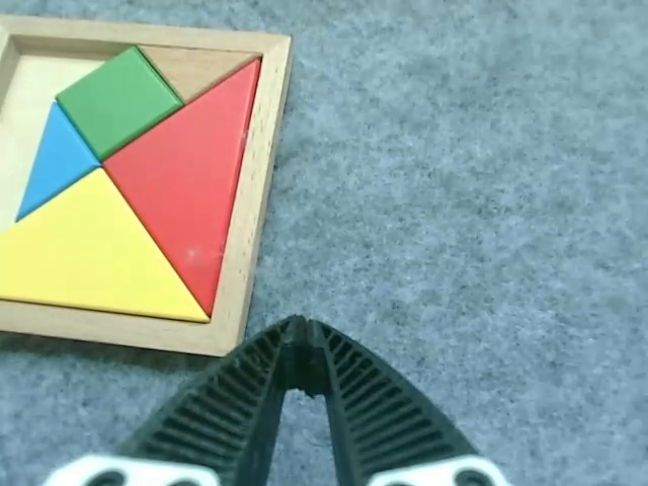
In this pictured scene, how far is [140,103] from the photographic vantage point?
164mm

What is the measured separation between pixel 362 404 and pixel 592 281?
99mm

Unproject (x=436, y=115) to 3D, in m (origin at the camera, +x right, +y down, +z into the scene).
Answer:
(0.037, -0.047, 0.169)

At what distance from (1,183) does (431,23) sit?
0.565 ft

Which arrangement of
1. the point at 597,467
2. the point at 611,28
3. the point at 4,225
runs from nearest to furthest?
the point at 597,467, the point at 4,225, the point at 611,28

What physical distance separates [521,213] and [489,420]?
6.9 cm

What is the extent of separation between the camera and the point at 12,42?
0.582 feet

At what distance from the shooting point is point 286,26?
18.4cm

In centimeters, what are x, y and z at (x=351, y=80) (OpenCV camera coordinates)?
(0.6, -6.2, 17.5)

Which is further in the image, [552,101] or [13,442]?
[552,101]

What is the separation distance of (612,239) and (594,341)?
3.5 cm

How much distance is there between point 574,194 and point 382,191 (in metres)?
0.066

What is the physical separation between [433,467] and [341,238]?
9.0cm

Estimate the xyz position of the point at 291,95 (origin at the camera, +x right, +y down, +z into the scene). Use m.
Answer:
(-0.017, -0.056, 0.174)

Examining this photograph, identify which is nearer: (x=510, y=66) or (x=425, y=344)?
(x=425, y=344)

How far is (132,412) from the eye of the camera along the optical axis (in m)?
0.143

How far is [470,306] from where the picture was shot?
0.149 meters

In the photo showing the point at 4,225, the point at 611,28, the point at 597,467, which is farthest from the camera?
the point at 611,28

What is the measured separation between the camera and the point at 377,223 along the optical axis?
15.8 cm

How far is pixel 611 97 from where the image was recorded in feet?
0.558

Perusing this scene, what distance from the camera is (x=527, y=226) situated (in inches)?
6.15

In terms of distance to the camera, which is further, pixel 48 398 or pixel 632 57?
pixel 632 57

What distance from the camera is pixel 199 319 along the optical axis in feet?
0.469
